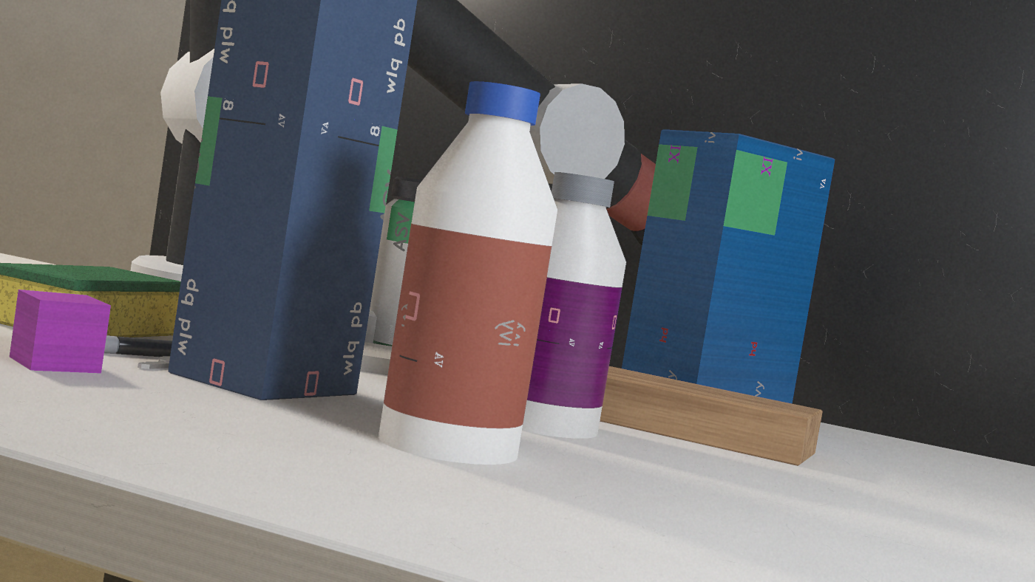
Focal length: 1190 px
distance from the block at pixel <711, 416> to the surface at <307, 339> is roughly 21.1 cm
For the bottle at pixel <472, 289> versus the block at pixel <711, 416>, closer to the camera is the bottle.
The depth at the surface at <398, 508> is 39.4 cm.
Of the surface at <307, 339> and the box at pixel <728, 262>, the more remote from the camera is the box at pixel <728, 262>.
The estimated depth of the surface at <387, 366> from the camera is 68.7 cm.
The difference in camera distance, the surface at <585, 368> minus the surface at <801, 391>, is -55.0 cm.
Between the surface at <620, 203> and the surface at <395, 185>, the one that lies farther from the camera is the surface at <620, 203>.
